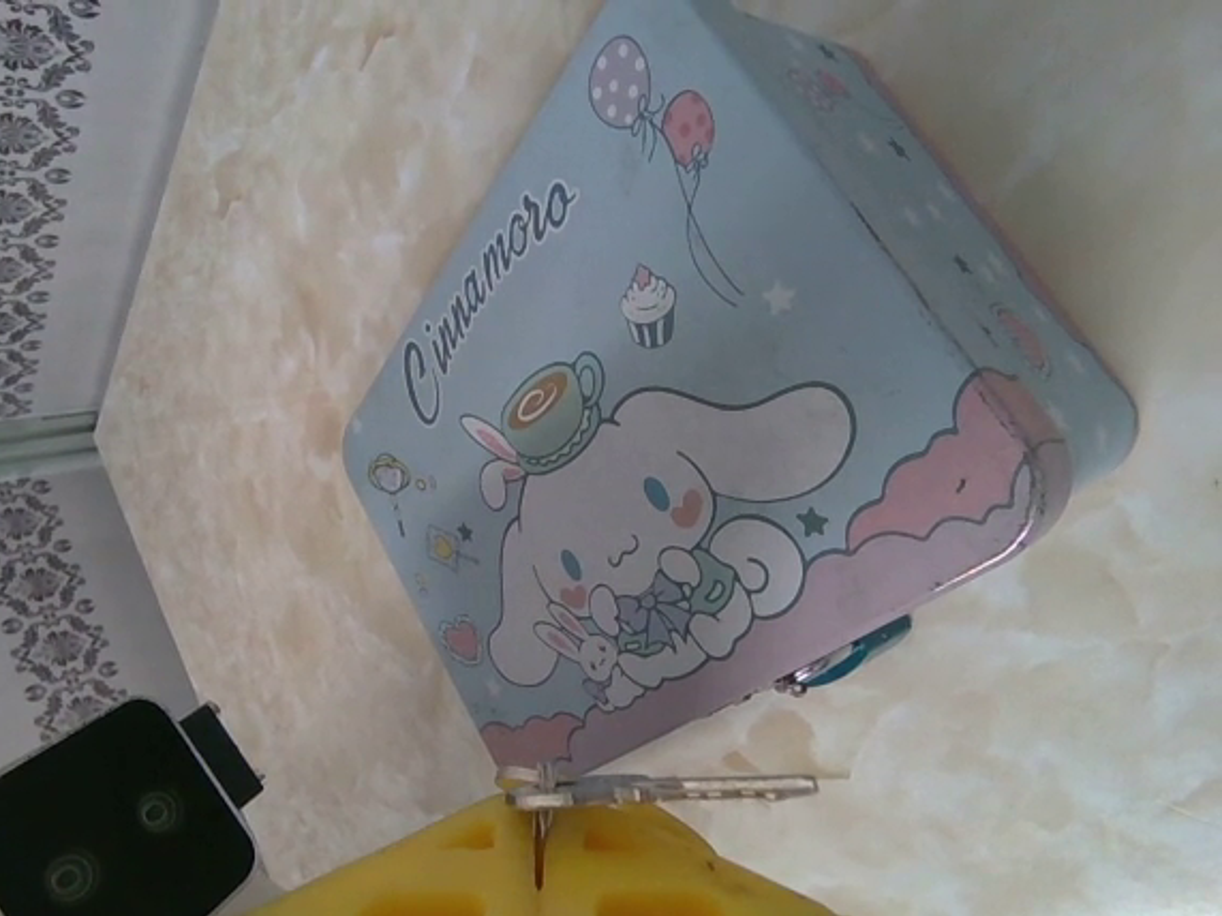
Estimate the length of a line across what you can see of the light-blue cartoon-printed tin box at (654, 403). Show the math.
Real size ≈ 17.9 cm
Edge pixels: (412, 596), (945, 172)
Size in the image = sqrt((945 - 412)^2 + (596 - 172)^2) = 681 px
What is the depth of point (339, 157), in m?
0.369
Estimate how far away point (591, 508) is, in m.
0.199
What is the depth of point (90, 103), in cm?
48.4
